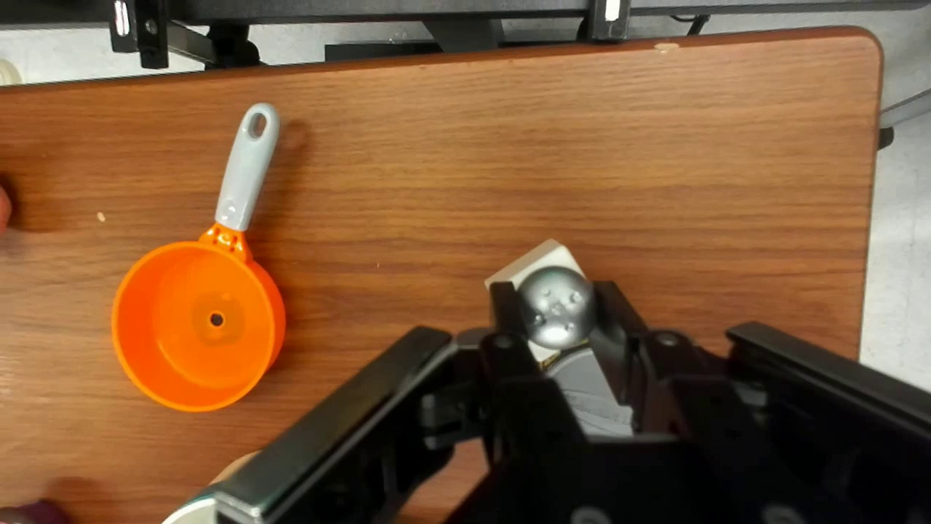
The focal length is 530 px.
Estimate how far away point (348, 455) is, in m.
0.090
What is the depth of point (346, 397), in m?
0.106
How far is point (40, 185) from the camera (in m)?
0.313
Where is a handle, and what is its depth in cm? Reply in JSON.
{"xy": [253, 144], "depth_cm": 25.9}
